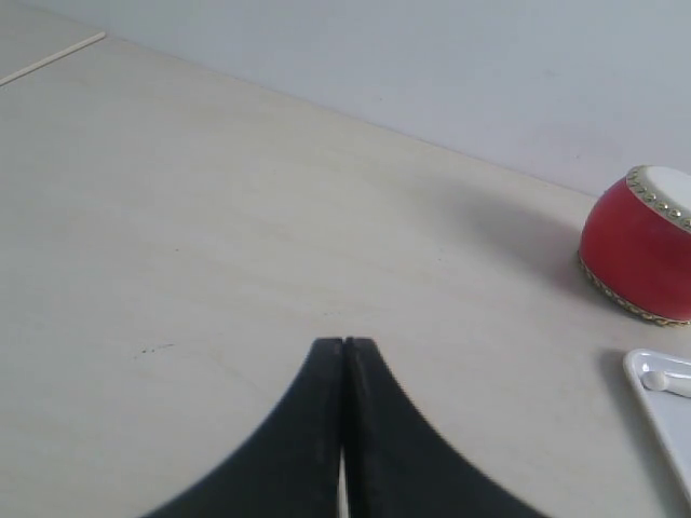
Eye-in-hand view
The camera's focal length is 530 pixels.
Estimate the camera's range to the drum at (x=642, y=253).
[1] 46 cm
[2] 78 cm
1
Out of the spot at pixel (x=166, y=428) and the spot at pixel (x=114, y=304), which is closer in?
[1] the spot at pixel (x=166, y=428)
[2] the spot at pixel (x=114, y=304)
1
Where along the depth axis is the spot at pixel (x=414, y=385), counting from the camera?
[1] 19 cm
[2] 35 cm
2
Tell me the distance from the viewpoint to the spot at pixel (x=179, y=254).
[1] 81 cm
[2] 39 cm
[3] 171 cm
2
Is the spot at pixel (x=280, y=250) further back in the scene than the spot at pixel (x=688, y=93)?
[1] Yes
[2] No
2
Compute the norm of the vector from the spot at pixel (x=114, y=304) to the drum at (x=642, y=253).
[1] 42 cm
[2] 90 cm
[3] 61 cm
1
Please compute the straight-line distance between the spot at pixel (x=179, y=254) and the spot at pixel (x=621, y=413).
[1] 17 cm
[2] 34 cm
2
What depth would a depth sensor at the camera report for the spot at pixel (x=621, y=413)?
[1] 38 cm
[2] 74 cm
1
